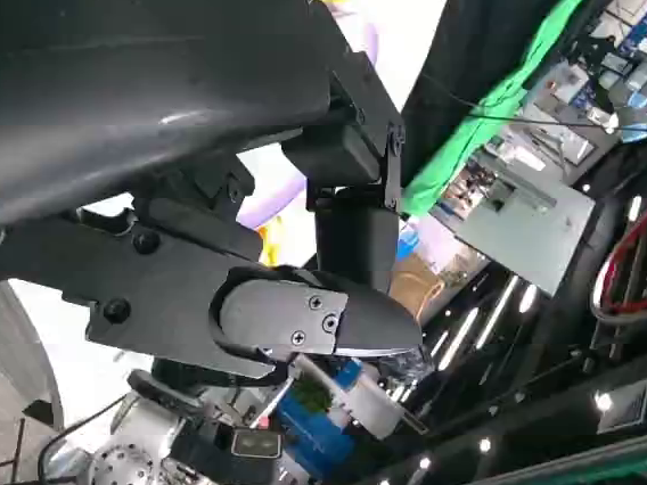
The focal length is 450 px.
<question>How far back from the lens is the point at x=539, y=204, in cm? Round it. Just the number.</question>
<answer>141</answer>
<question>Which is nearest the camera out of the point at x=600, y=293 and the point at x=87, y=360?</question>
<answer>point at x=87, y=360</answer>
<question>Which is nearer to us in this shot, the point at x=568, y=207 or the point at x=622, y=205?</question>
<answer>point at x=568, y=207</answer>
<question>I'm trying to figure out if the point at x=483, y=240 or the point at x=160, y=404 is closer to the camera. Which?</question>
<answer>point at x=160, y=404</answer>
